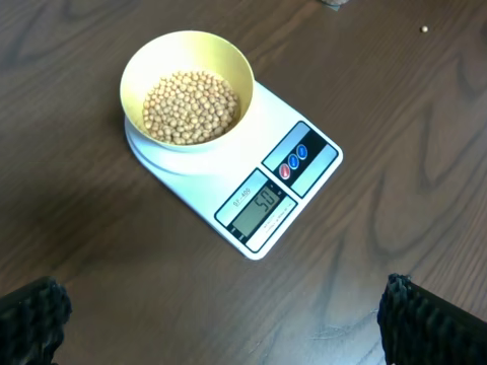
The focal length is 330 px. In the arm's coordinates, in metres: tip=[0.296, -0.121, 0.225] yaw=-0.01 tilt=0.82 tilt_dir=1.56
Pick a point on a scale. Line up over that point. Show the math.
Scale: pixel (250, 181)
Where the gripper would land: (225, 305)
Gap right in the picture ≈ 0.024 m
Gap up in the picture ≈ 0.115 m
Picture right, in the arm's axes = (cos(yaw), sin(yaw)) = (cos(-0.01), sin(-0.01)) = (1.000, -0.010)
Picture up, in the arm's axes = (-sin(yaw), cos(yaw)) = (0.010, 1.000)
Move = gap right · picture right + gap up · picture up = 0.024 · (1.000, -0.010) + 0.115 · (0.010, 1.000) = (0.025, 0.115) m
Target = tip + move = (0.296, -0.121) + (0.025, 0.115) = (0.321, -0.006) m
Distance to move = √(0.025² + 0.115²) = 0.118 m
Lined up before moving (within 0.02 m)? 0.118 ≥ 0.02, so no
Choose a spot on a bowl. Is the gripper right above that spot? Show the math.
Bowl: pixel (189, 50)
Where the gripper would land: (225, 305)
Gap right in the picture ≈ -0.037 m
Gap up in the picture ≈ 0.235 m
Picture right, in the arm's axes = (cos(yaw), sin(yaw)) = (cos(-0.01), sin(-0.01)) = (1.000, -0.010)
Picture up, in the arm's axes = (-sin(yaw), cos(yaw)) = (0.010, 1.000)
Move = gap right · picture right + gap up · picture up = -0.037 · (1.000, -0.010) + 0.235 · (0.010, 1.000) = (-0.035, 0.235) m
Target = tip + move = (0.296, -0.121) + (-0.035, 0.235) = (0.261, 0.114) m
Distance to move = √((-0.035)² + 0.235²) = 0.238 m
Lined up (within 0.02 m)? 0.238 ≥ 0.02, so no
